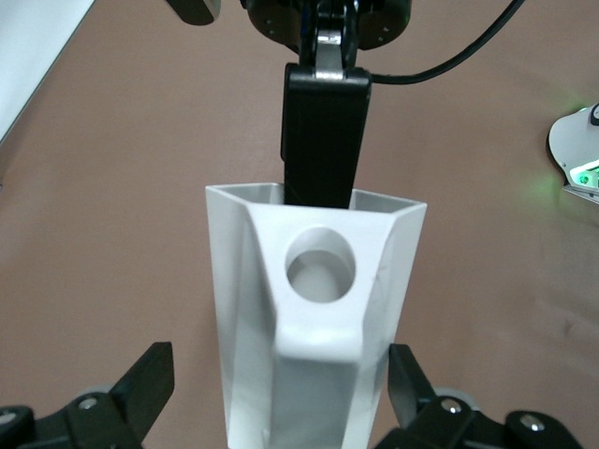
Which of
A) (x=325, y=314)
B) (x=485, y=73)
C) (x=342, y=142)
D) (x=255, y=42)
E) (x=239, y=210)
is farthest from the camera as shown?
(x=485, y=73)

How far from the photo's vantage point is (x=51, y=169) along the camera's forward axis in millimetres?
586

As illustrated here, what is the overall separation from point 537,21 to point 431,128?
0.42m

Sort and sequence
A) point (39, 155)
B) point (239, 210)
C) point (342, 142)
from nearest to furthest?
point (239, 210)
point (342, 142)
point (39, 155)

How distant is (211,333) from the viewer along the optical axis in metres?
0.57

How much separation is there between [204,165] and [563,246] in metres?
0.70

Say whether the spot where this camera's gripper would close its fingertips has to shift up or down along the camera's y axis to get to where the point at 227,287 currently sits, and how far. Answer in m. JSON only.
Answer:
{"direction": "up", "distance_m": 0.037}

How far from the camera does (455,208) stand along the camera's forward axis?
2.253 ft

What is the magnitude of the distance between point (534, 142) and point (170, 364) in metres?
0.84

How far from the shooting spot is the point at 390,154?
69.1cm

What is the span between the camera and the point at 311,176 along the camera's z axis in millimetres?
183

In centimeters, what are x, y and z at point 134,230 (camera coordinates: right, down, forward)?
(-27.2, 0.3, 58.5)

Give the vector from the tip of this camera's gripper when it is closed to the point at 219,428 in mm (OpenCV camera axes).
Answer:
(-114, 238, 375)

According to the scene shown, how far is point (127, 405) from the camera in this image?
11.4cm

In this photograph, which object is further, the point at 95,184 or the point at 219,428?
the point at 95,184

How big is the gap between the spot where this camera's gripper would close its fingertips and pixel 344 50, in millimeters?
149

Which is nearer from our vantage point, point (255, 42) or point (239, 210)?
point (239, 210)

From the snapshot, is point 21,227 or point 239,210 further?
point 21,227

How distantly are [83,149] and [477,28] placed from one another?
84.2cm

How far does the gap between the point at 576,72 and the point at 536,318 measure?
1.885 ft

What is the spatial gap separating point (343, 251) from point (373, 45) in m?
0.14

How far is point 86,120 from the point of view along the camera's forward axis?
0.61m

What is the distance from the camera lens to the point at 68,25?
0.64 metres

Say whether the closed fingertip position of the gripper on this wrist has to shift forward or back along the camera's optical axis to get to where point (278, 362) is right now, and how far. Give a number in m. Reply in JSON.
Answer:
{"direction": "back", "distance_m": 0.047}

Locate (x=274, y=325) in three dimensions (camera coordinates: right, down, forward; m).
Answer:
(-0.009, 0.033, 0.124)

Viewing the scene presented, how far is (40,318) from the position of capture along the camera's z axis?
0.54 m

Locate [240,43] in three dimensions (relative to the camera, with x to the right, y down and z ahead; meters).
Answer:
(-0.120, -0.357, 0.696)
